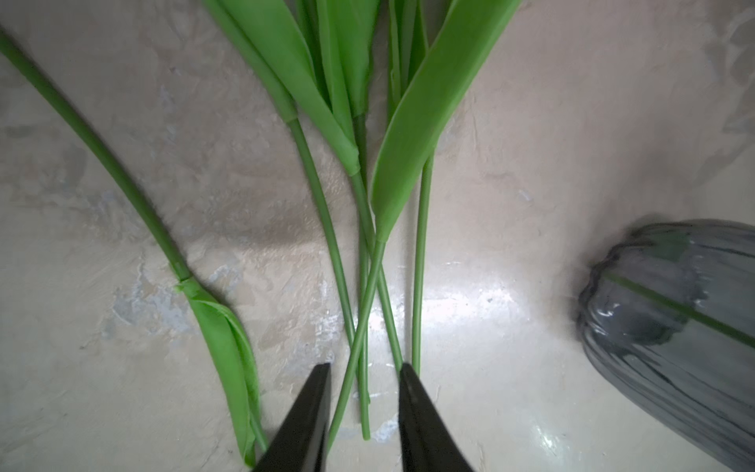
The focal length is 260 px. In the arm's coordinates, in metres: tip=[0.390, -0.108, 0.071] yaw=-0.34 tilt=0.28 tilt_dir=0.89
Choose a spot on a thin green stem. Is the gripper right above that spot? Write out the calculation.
Thin green stem: at (365, 303)
Going straight down, the gripper lands at: (351, 305)
Error right in the picture ~ 0.007 m
Error up in the picture ~ 0.007 m
Picture right, in the arm's axes = (cos(yaw), sin(yaw)) = (cos(-0.34), sin(-0.34)) = (0.943, -0.333)
Picture up, in the arm's axes = (-sin(yaw), cos(yaw)) = (0.333, 0.943)
Move = error right * picture right + error up * picture up = 0.007 * (0.943, -0.333) + 0.007 * (0.333, 0.943) = (0.009, 0.004) m
New position = tip + move = (0.390, -0.108) + (0.009, 0.004) = (0.399, -0.104) m
Distance to move = sqrt(0.009**2 + 0.004**2) = 0.010 m
Lined up (within 0.02 m)? 0.010 < 0.02, so yes
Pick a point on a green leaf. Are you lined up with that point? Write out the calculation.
Green leaf: at (266, 22)
Going straight down, the gripper lands at: (351, 305)
Error right in the picture ~ -0.030 m
Error up in the picture ~ 0.115 m
Picture right, in the arm's axes = (cos(yaw), sin(yaw)) = (cos(-0.34), sin(-0.34)) = (0.943, -0.333)
Picture up, in the arm's axes = (-sin(yaw), cos(yaw)) = (0.333, 0.943)
Move = error right * picture right + error up * picture up = -0.030 * (0.943, -0.333) + 0.115 * (0.333, 0.943) = (0.010, 0.118) m
New position = tip + move = (0.390, -0.108) + (0.010, 0.118) = (0.400, 0.010) m
Distance to move = sqrt(0.010**2 + 0.118**2) = 0.118 m
Lined up (within 0.02 m)? 0.118 >= 0.02, so no
